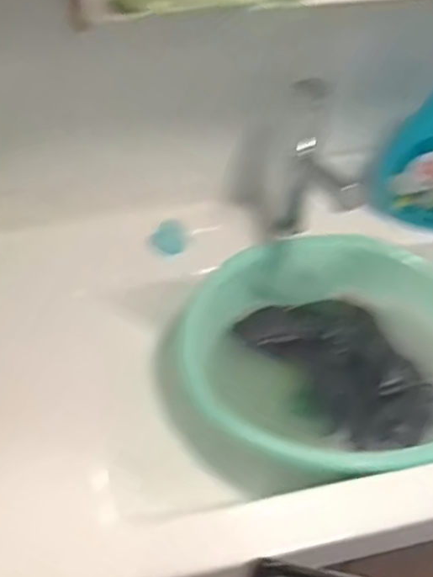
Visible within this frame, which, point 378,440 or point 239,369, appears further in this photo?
point 239,369

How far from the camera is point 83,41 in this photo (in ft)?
2.44

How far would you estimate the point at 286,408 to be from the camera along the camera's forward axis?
870mm

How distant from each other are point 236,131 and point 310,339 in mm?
296

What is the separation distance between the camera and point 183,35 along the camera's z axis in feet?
2.61

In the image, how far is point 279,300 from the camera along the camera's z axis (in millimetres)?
871

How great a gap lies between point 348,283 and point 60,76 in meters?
0.44

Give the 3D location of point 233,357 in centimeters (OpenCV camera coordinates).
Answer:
(2.3, 9.4, 87.5)

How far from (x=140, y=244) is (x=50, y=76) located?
0.799ft

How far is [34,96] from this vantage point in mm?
743

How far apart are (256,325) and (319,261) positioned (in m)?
0.12

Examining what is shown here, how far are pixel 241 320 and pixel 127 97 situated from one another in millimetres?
321

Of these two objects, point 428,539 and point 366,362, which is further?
point 366,362

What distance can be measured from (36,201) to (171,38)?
25.7 cm

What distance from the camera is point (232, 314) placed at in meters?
0.86

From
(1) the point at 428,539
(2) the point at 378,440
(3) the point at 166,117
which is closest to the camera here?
(1) the point at 428,539

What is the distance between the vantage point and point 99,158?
2.712 feet

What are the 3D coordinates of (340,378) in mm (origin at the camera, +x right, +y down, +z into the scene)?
(162, 119, 852)

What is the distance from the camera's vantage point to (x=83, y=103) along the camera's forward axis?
30.80 inches

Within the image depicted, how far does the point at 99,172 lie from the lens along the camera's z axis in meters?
0.83

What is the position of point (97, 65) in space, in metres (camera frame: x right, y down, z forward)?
(-0.141, -0.263, 0.767)

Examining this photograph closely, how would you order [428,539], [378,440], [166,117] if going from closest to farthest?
[428,539], [378,440], [166,117]

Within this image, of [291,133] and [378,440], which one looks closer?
[378,440]
